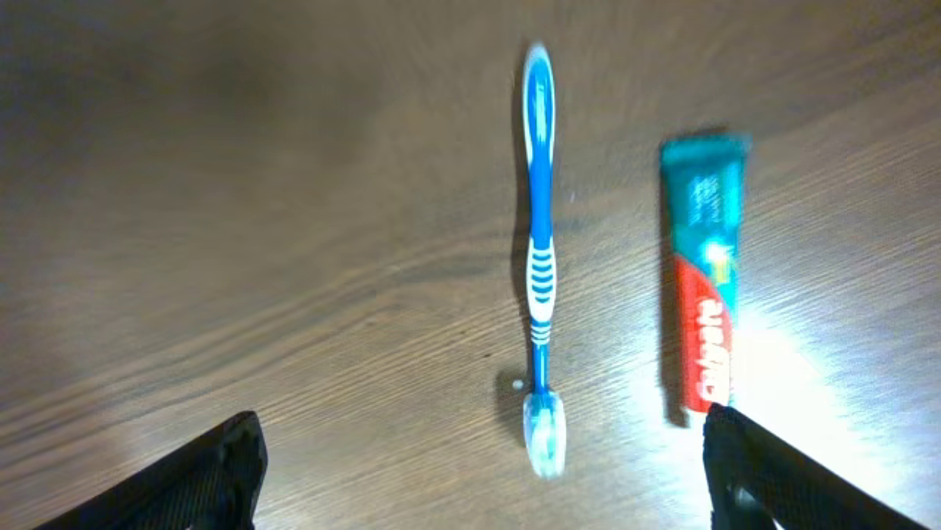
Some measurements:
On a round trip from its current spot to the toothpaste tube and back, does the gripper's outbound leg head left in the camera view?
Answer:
no
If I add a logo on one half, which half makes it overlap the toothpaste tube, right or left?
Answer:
right
